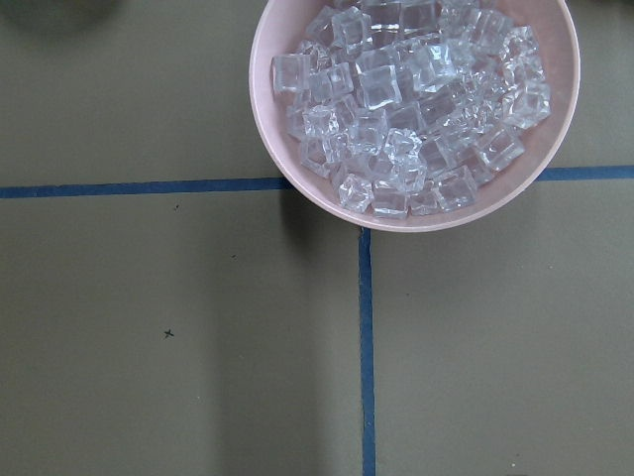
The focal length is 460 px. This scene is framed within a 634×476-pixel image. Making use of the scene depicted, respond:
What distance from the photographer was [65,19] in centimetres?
41.1

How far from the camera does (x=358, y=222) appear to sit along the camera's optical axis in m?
0.289

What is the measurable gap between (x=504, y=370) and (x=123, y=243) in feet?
1.099

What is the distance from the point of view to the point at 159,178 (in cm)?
39.7

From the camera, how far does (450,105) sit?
31.5cm

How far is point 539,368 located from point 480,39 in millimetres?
253

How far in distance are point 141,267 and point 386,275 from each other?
210 millimetres

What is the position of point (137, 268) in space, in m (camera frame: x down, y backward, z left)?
(0.027, -0.396, 0.156)

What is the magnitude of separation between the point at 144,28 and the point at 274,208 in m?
0.200

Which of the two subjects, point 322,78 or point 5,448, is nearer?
point 322,78

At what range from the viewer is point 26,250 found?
0.405 meters

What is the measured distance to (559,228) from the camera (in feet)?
1.202

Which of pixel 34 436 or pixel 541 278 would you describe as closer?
pixel 541 278

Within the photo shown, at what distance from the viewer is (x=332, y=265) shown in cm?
38.1

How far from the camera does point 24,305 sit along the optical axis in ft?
1.323

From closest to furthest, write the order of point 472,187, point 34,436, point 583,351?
point 472,187, point 583,351, point 34,436

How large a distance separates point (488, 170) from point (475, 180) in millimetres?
11

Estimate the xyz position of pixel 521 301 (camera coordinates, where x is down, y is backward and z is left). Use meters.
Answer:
(0.052, -0.366, -0.163)

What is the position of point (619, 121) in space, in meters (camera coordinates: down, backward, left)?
(-0.092, -0.366, -0.242)

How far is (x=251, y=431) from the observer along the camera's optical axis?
1.249 feet

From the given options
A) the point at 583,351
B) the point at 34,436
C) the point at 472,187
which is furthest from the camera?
the point at 34,436

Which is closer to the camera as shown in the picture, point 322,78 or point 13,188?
point 322,78

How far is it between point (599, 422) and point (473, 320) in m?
0.124
